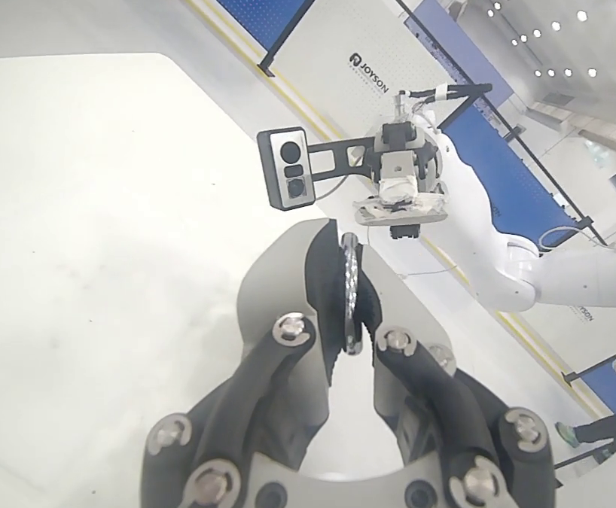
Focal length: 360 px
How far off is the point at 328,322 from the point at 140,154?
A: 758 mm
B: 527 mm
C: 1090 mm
B
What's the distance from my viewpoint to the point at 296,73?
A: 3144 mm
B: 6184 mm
A
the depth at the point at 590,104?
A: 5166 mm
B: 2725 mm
A
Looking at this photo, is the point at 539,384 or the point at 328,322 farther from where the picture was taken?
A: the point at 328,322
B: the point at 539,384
B
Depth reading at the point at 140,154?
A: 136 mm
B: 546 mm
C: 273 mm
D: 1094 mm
B
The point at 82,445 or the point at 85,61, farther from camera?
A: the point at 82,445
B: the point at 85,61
B
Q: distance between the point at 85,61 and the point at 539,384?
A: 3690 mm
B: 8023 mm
A
